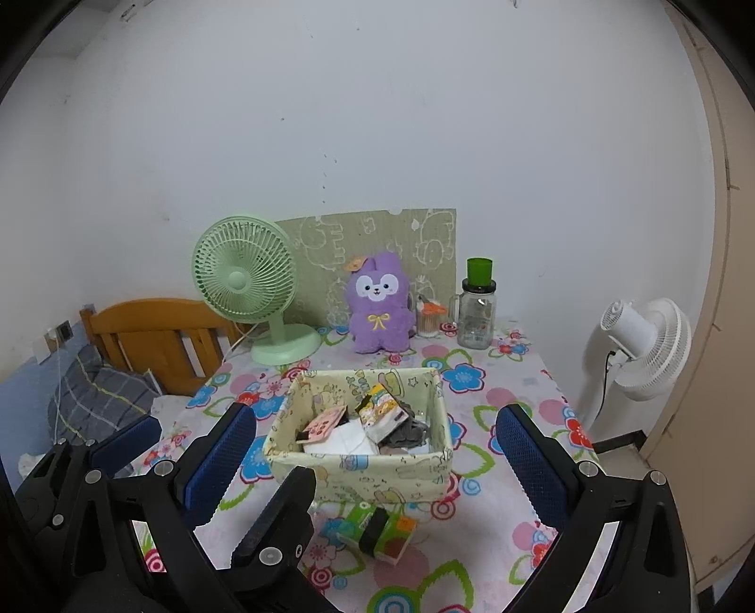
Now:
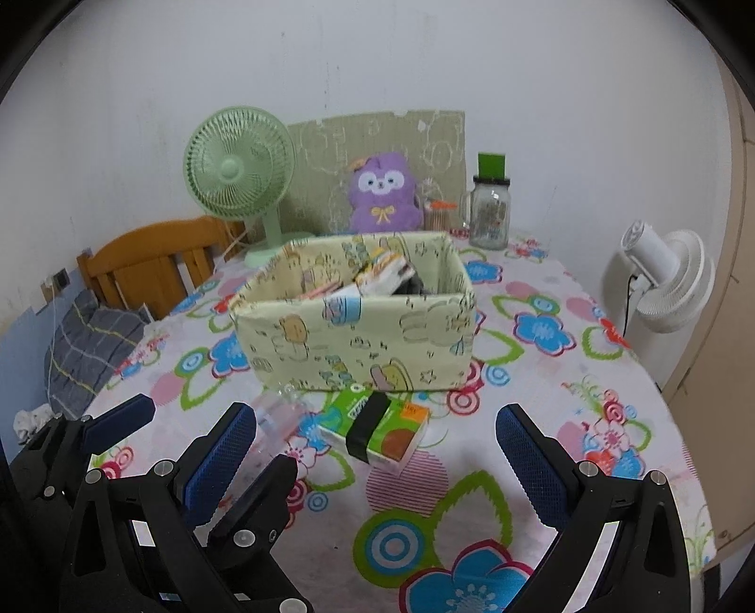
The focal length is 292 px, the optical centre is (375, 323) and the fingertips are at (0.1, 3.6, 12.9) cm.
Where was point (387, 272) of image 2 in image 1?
[385, 419]
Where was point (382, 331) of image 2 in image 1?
[383, 474]
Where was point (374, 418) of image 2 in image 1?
[378, 530]
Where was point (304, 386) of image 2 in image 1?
[323, 499]
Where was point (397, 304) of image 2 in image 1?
[394, 461]
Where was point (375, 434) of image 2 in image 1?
[379, 541]
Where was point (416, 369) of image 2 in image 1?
[408, 492]
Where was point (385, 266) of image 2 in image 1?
[384, 413]
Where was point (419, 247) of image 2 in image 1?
[411, 381]
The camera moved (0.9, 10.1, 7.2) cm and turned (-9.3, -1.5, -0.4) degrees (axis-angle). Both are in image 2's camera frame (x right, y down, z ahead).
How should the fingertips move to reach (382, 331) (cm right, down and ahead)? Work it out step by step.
Same point in image 1: (383, 474)
Lens distortion: too large to triangulate
Depth ≈ 21.3 cm
Right of the camera = (x - centre x) * depth / focal length = (382 - 375) * 21.3 / 292 = 0.5 cm
Down from the camera = (y - centre y) * depth / focal length = (331 - 323) * 21.3 / 292 = 0.6 cm
From the fingertips = (right, down, depth) - fingertips = (0.5, 0.6, 21.3) - (0.1, 3.6, 12.9) = (0.4, -3.0, 8.4) cm
If I closed now, would that point be between the fingertips? no
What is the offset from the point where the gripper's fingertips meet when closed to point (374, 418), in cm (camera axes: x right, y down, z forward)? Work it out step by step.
Same point in image 1: (378, 530)
Lens distortion: too large to triangulate
Depth ≈ 20.4 cm
Right of the camera ≈ -0.1 cm
Down from the camera ≈ 7.0 cm
From the fingertips = (right, down, depth) - fingertips = (-0.1, 7.0, 20.4) - (0.1, 3.6, 12.9) = (-0.2, 3.4, 7.5) cm
If I closed now, would that point be between the fingertips? no
